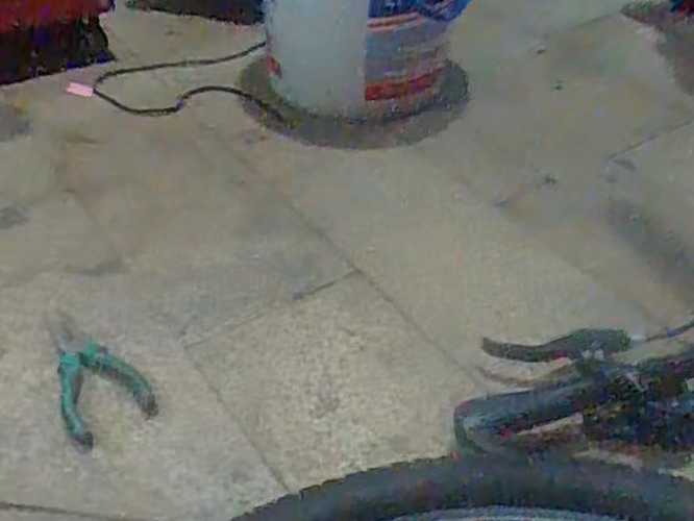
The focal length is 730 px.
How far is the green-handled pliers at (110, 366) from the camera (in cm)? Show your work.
Edge pixels: (49, 319), (156, 413)
Physical size across the line of sight ~ 12.6 cm
Size in the image = sqrt((156 - 49)**2 + (413 - 319)**2) = 142 px
Distance = focal length * physical size / size in the image = 730 * 12.6 / 142 = 64.8 cm
